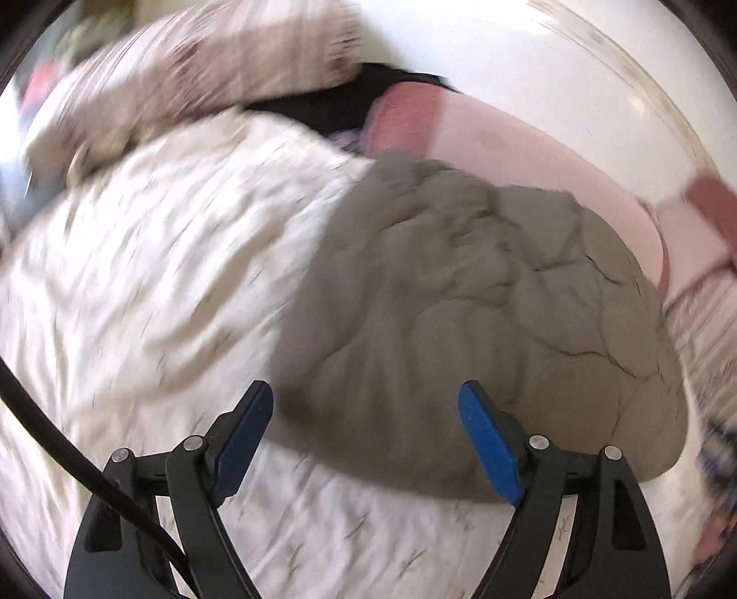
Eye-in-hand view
The pink bolster at 506,138 is how far from the surface at 427,68? No need to be exact.
=> 32 cm.
What's the depth of the pink bolster at 506,138 in this frame? No need to be exact.
=> 37 cm.
Give me the range from the camera to the white patterned bed sheet at 138,284. No need to be exact.
=> 20 cm.
Which object lies further away from the lens, the surface at 356,427 or the surface at 427,68?
=> The surface at 427,68.
